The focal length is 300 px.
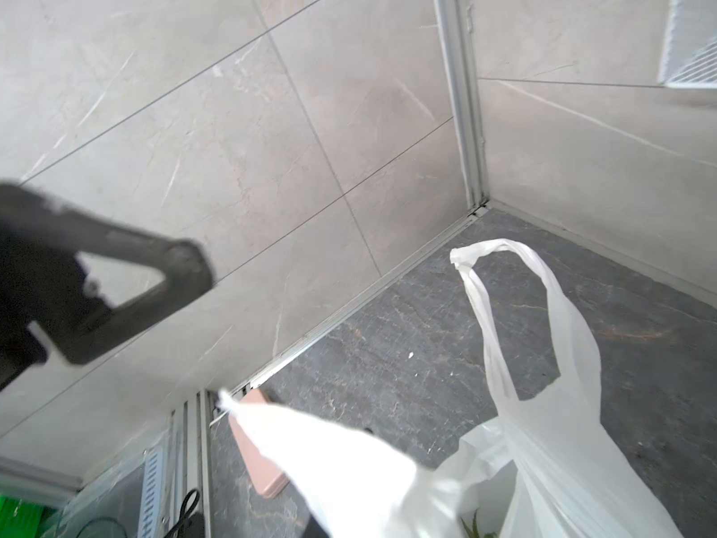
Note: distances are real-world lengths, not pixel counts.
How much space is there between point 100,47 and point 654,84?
621 mm

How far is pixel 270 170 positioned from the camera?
48.5cm

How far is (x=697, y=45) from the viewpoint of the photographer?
0.223 m

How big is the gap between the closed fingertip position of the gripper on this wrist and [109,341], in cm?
9.7

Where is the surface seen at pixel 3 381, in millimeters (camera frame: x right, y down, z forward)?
(-143, 42, 122)

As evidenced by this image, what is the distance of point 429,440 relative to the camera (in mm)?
398

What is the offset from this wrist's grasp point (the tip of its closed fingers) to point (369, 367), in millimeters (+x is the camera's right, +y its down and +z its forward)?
(17, 103, 410)

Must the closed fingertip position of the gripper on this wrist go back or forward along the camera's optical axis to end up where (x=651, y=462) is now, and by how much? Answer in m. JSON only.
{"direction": "forward", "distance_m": 0.209}

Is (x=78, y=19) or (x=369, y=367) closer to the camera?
(x=78, y=19)

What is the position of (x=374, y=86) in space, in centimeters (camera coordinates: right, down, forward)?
(2.6, -27.9, 49.3)

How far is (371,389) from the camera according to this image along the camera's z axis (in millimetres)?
479

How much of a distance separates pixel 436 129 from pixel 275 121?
30.4 cm

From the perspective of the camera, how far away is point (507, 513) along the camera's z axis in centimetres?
6.2

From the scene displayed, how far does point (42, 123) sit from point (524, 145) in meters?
0.677

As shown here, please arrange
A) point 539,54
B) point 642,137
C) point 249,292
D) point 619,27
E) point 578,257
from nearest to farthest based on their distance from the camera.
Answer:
1. point 619,27
2. point 642,137
3. point 539,54
4. point 578,257
5. point 249,292

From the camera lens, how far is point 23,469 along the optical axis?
52.7 cm

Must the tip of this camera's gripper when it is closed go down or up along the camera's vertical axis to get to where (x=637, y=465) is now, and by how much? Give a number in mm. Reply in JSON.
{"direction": "down", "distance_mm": 137}

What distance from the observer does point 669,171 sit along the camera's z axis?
357 millimetres

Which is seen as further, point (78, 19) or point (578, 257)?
point (578, 257)

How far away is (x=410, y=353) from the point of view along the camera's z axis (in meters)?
0.492

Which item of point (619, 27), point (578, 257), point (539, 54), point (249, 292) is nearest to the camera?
point (619, 27)

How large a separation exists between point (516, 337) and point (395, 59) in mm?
447

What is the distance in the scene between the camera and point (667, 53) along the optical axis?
21.7 cm

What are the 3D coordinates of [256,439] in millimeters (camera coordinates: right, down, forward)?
(-38, 59, 112)

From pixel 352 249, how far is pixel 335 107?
0.811 feet

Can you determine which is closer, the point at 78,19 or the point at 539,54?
the point at 78,19

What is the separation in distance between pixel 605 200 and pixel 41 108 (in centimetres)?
74.3
